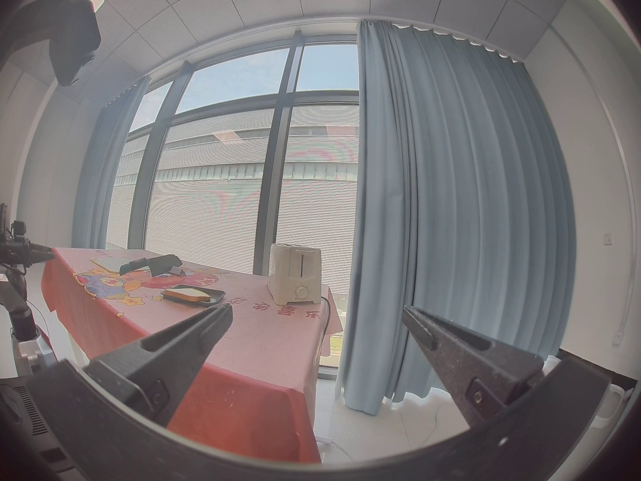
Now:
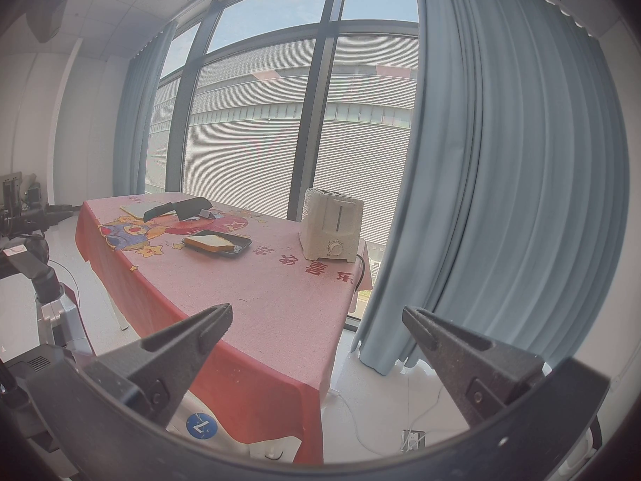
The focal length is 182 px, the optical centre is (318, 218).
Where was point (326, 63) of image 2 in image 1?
[283, 126]
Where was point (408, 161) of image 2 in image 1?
[358, 211]
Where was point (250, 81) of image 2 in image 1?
[213, 141]
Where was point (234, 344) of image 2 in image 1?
[223, 367]
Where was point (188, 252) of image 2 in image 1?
[168, 303]
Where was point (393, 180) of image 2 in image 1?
[348, 230]
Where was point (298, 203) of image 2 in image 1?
[263, 260]
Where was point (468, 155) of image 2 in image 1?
[408, 199]
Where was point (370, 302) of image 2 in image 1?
[344, 342]
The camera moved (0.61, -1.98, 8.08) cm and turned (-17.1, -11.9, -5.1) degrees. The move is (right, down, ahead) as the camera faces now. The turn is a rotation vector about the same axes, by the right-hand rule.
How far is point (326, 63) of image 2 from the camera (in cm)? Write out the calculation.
Match in image 1: (283, 126)
Lens distortion: too large to triangulate
Estimated depth ≈ 89.0 cm
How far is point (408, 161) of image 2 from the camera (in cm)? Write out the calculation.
Match in image 1: (358, 211)
Lens distortion: too large to triangulate
Estimated depth ≈ 70.0 cm
